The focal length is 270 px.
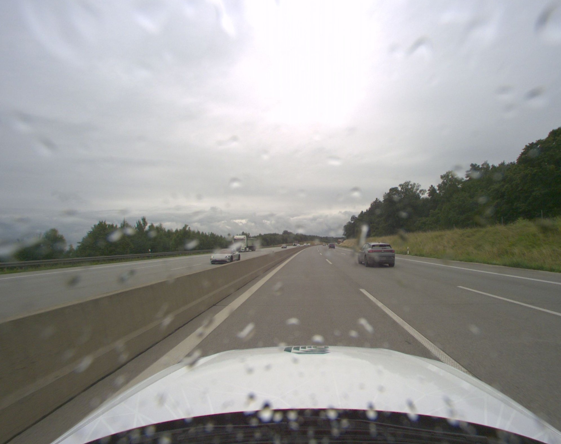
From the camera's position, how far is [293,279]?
11.7 m

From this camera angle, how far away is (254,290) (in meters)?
8.94

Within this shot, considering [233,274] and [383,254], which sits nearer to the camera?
[233,274]

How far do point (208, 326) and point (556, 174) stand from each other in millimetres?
39670

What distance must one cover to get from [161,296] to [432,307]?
18.6 ft

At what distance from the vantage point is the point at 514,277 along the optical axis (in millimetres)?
10614

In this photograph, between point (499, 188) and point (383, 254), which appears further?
point (499, 188)

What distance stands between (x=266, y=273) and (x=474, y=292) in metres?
9.40

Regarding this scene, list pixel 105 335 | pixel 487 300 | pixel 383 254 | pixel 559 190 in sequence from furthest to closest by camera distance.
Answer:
pixel 559 190
pixel 383 254
pixel 487 300
pixel 105 335

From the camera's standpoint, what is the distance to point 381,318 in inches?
209

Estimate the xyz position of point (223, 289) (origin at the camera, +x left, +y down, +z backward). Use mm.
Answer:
(1615, 1926, -7921)

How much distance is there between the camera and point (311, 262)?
21.5 m

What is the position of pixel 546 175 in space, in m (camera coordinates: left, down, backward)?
(-30.01, -5.15, -28.87)

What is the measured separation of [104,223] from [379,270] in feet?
131

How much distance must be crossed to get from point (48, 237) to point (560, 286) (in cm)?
8359

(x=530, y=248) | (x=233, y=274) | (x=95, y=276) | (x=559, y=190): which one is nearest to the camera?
(x=233, y=274)

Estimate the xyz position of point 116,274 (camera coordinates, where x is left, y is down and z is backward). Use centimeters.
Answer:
(1047, 338, -1838)

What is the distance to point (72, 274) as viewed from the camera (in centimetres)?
1918

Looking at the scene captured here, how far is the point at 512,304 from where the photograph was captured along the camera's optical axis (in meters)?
6.01

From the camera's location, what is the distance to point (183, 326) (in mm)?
5071

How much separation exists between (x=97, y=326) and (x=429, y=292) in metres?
8.07

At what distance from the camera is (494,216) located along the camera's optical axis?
34.5 m

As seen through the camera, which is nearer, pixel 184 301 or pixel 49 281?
pixel 184 301
